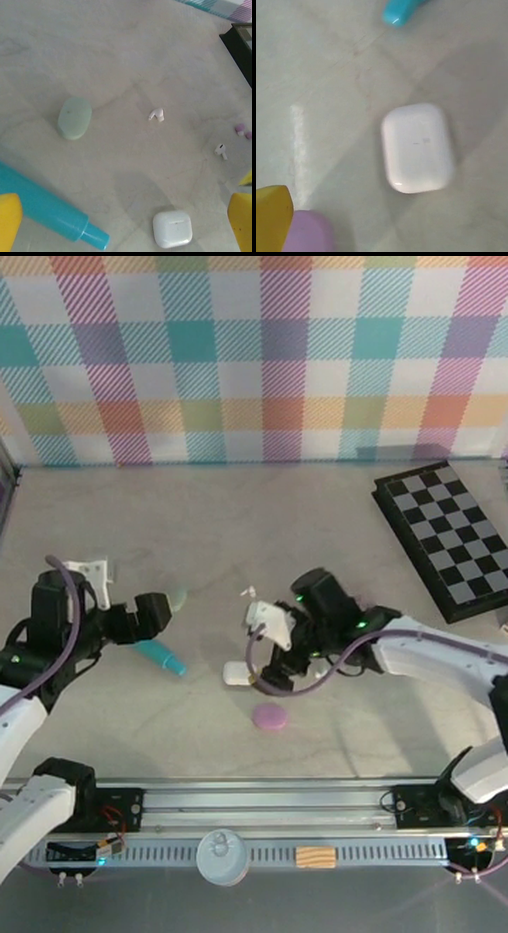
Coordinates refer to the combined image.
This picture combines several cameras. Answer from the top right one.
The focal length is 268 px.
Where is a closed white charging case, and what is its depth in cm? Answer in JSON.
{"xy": [416, 147], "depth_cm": 18.0}
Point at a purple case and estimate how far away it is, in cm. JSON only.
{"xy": [307, 238], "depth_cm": 15.8}
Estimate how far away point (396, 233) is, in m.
0.176
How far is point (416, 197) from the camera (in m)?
0.184
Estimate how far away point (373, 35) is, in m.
0.229
